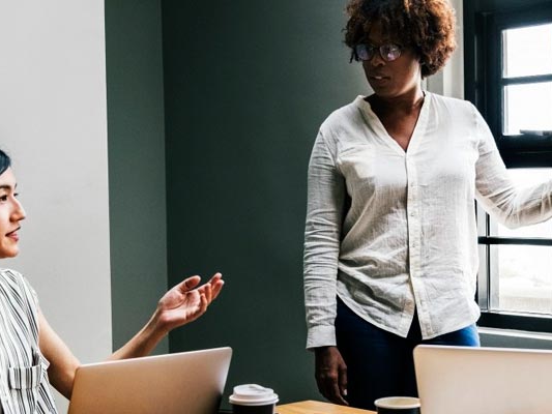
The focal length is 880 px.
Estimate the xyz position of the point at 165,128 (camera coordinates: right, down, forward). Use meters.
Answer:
(-0.53, -0.38, 4.29)

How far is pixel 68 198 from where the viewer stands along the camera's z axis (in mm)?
2563

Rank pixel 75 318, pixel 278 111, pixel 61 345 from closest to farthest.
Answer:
pixel 61 345
pixel 75 318
pixel 278 111

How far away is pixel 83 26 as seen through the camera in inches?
103

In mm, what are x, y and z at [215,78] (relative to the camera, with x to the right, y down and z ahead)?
(-266, -576, 3956)

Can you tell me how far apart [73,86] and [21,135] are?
0.75 ft

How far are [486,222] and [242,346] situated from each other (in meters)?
1.27

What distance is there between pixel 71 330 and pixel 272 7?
5.56 ft

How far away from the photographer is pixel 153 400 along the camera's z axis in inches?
63.0

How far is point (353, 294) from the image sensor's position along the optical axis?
2374 mm

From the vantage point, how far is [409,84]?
2.37m

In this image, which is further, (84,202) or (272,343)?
(272,343)

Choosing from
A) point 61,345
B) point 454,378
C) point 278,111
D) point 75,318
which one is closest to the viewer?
point 454,378

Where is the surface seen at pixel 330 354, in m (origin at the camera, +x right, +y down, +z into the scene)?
(0.15, 0.39, 2.33)

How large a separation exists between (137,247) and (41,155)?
1726 millimetres

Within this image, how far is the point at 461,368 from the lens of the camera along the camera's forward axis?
142 cm

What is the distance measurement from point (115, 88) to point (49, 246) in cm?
170

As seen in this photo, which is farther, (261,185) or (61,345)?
(261,185)

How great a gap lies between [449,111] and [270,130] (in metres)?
1.36

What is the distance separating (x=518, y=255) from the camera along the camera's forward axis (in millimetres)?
3129

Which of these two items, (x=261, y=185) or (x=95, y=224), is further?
(x=261, y=185)

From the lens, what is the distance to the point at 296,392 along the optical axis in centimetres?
362

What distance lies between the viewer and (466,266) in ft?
7.77
